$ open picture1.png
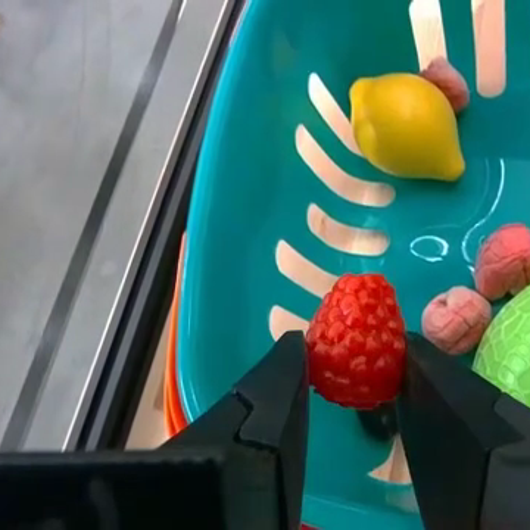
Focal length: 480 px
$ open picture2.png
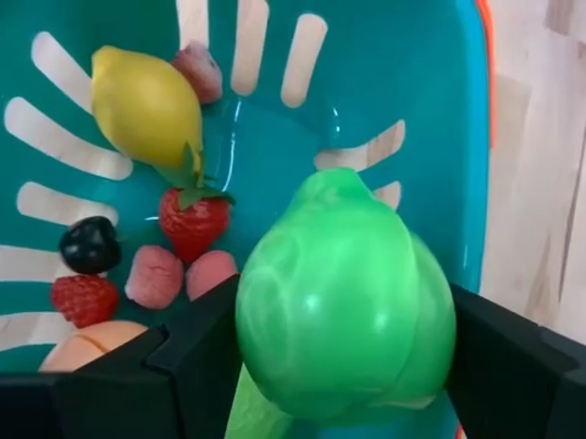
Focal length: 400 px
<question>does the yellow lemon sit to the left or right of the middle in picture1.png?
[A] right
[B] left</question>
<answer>A</answer>
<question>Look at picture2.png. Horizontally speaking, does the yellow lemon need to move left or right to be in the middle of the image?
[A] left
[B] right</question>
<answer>B</answer>
